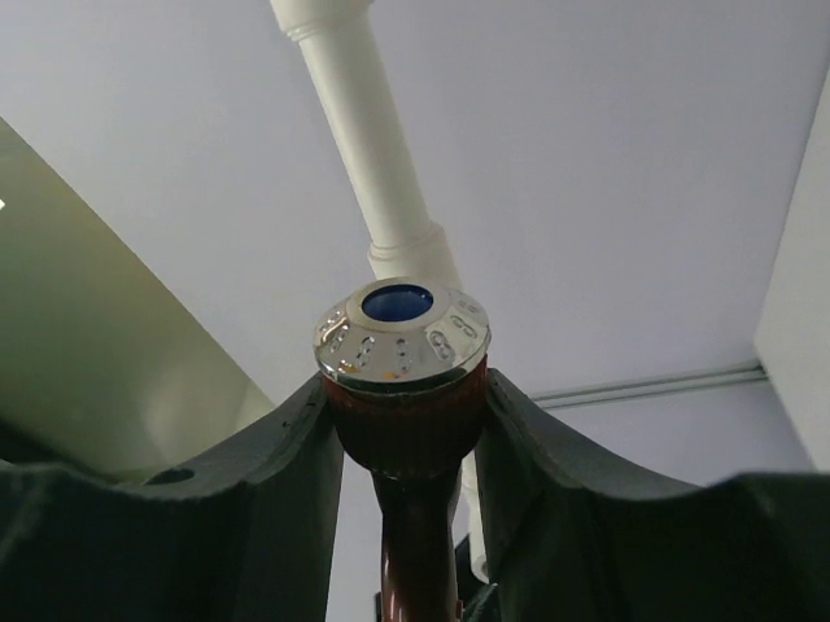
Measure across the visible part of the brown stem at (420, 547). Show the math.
Actual size ≈ 1.8 cm
Endpoints: (382, 550), (452, 545)
Size in the image = sqrt((452 - 382)^2 + (550 - 545)^2) = 70 px
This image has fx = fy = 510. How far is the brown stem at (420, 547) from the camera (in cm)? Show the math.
Depth = focal length * actual size / size in the image = 510 * 1.8 / 70 = 13.1 cm
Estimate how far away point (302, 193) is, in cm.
67.9
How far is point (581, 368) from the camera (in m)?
0.940
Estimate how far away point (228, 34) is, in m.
0.534
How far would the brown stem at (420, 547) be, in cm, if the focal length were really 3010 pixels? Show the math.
Depth = focal length * actual size / size in the image = 3010 * 1.8 / 70 = 77.4 cm
